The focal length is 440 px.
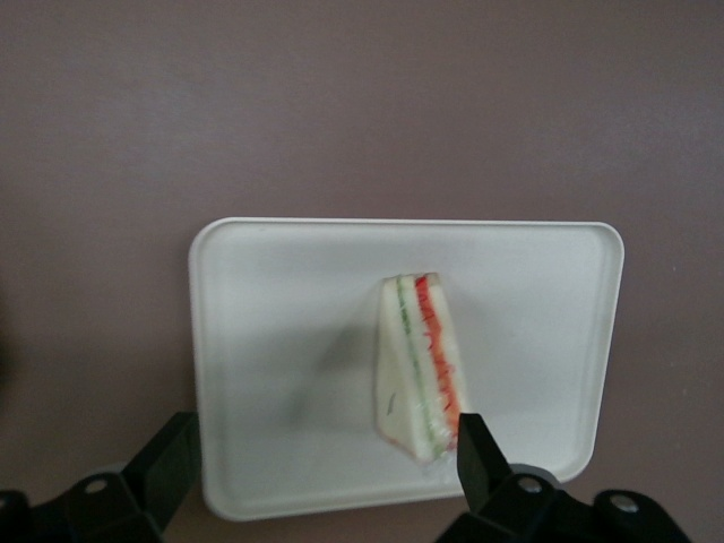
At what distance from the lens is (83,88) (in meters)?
0.301

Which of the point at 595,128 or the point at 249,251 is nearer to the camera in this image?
the point at 249,251

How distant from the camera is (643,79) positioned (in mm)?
379

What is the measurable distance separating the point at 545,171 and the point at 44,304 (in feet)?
1.361

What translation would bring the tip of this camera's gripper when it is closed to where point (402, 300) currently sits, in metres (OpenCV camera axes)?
(0.042, -0.034, 0.196)

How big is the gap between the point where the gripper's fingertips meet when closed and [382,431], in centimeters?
23.2

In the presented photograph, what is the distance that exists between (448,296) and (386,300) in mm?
60

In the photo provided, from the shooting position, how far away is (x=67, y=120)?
11.94 inches

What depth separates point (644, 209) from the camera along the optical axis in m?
0.407

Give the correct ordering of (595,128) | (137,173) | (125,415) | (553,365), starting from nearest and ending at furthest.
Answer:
(137,173) < (125,415) < (595,128) < (553,365)

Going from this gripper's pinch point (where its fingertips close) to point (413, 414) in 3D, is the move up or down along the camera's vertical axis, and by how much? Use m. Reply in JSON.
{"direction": "down", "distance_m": 0.043}

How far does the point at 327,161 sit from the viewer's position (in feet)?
1.125

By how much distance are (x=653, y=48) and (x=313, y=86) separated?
11.60 inches

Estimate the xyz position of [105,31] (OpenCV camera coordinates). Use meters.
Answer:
(-0.176, -0.168, 0.297)

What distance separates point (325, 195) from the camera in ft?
1.141

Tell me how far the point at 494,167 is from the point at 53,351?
380 mm

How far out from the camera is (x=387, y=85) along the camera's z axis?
0.340m

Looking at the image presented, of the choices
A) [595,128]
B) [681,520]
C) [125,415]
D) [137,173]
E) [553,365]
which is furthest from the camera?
[681,520]

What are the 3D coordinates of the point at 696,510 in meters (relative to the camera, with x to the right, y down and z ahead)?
(0.379, 0.267, 0.501)

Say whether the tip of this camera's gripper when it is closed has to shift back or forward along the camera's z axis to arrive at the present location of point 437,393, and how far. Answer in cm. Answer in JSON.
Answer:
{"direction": "forward", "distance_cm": 14.3}

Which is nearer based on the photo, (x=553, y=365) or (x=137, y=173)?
(x=137, y=173)

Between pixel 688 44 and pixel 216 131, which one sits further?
pixel 688 44

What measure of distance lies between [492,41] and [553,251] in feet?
0.609

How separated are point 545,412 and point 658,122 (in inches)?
11.34

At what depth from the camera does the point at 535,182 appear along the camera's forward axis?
0.380 meters

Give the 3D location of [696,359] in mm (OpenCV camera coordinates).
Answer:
(346, 85, 455)

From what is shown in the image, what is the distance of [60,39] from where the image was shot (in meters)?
0.293
